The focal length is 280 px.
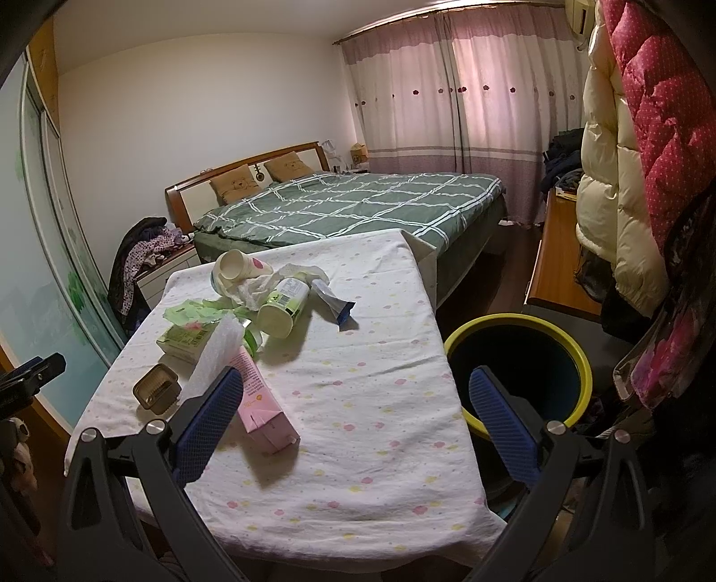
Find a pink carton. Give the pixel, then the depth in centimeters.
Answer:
[264, 412], 22.0 centimeters

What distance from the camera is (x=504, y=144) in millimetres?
2191

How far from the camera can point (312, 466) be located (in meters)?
0.216

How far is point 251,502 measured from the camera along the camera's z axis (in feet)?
0.605

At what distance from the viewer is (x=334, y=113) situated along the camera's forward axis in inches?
121.35

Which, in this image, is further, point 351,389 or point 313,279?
point 313,279

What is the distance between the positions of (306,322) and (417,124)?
10.289 feet

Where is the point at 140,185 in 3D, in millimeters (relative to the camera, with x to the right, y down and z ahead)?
(-1889, -939, 1731)

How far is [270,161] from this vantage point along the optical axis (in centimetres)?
258.8

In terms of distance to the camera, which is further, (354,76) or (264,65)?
(354,76)

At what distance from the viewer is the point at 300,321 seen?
41.4 cm

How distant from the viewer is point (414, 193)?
1715mm

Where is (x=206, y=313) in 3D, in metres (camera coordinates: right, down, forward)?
(-0.248, 0.035, 0.410)

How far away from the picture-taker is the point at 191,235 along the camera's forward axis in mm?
2050

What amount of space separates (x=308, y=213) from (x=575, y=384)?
1694 mm

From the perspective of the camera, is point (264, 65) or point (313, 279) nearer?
point (313, 279)

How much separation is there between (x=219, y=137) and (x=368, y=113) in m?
1.917

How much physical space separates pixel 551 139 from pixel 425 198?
1.878 metres
